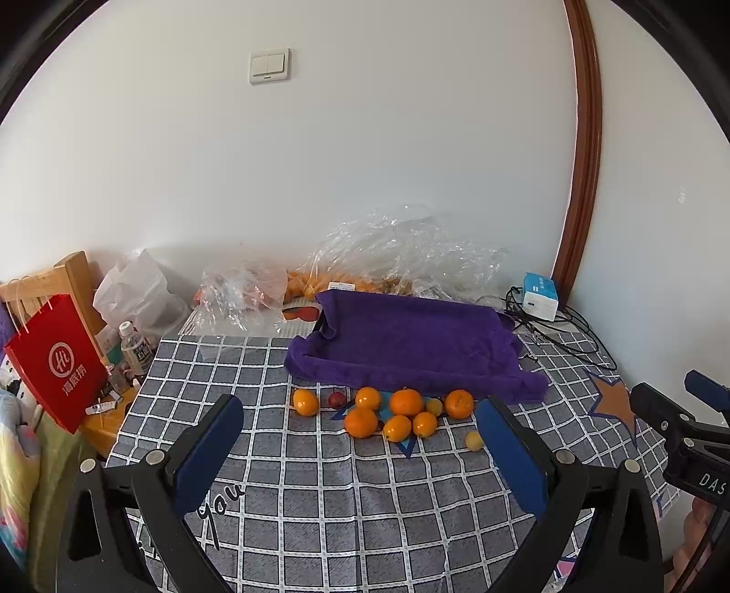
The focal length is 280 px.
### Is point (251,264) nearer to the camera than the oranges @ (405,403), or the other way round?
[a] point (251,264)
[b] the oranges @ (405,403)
[b]

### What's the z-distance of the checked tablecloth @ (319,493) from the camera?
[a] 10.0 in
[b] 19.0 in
[a]

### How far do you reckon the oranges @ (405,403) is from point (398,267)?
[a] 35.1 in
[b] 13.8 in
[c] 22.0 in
[b]

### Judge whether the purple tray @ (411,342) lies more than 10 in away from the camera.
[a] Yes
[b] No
[a]

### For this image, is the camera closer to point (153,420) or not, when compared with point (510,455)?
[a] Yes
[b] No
[b]

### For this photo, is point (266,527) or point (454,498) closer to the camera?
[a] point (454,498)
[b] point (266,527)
[b]

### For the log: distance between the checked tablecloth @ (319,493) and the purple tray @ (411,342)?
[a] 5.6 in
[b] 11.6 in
[b]

